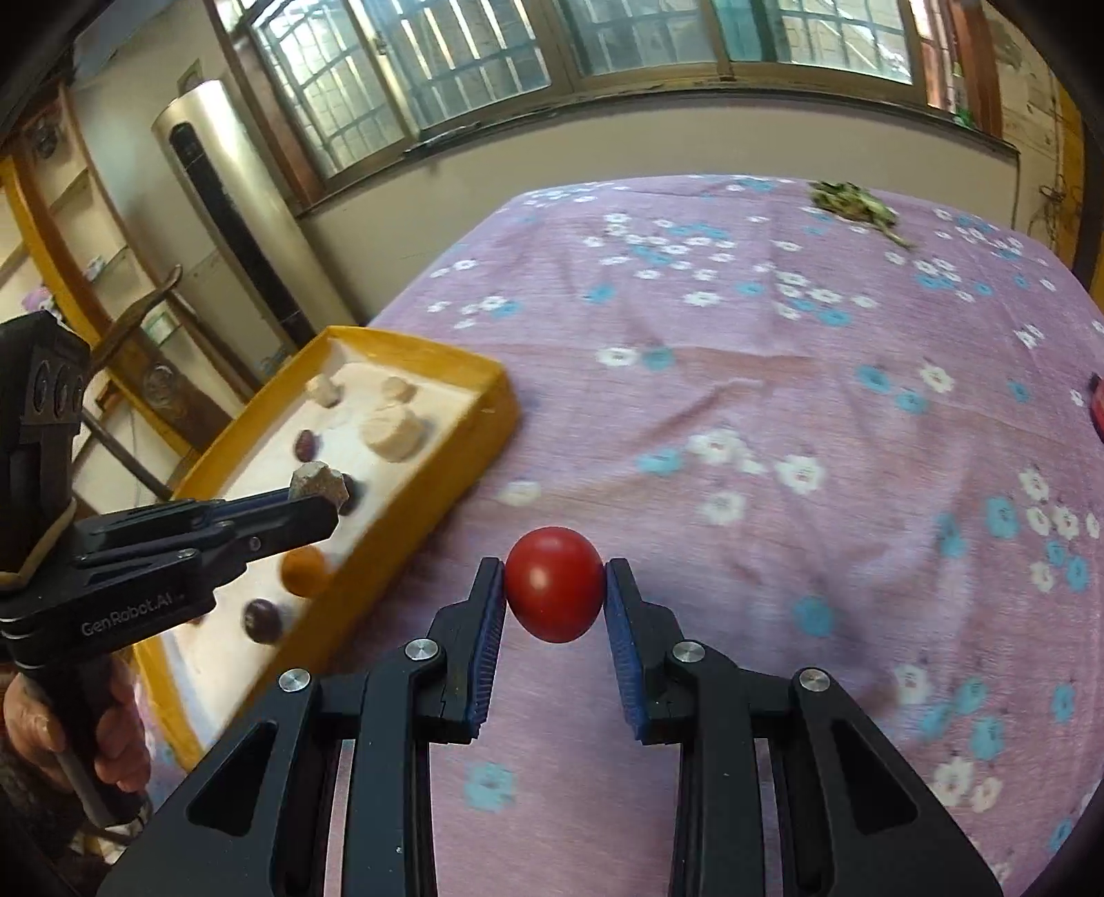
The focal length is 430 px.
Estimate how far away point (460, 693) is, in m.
0.067
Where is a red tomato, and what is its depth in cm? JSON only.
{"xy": [553, 571], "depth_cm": 10.5}
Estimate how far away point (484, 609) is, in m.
0.091
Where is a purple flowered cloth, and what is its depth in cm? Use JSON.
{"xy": [833, 444], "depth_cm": 17.8}
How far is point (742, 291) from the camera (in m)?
0.280
